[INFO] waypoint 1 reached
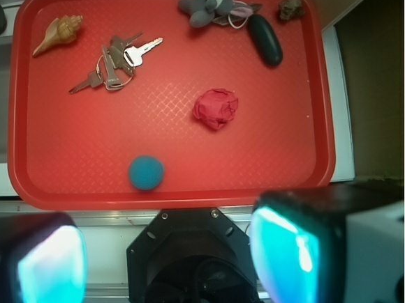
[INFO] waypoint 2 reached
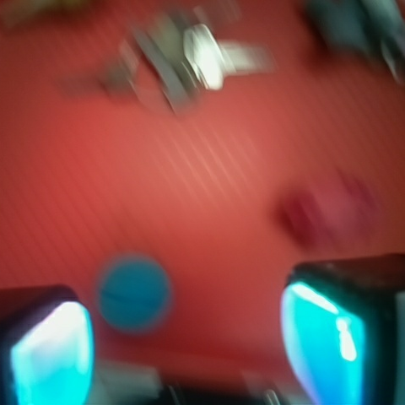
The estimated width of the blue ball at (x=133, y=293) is 45 mm.
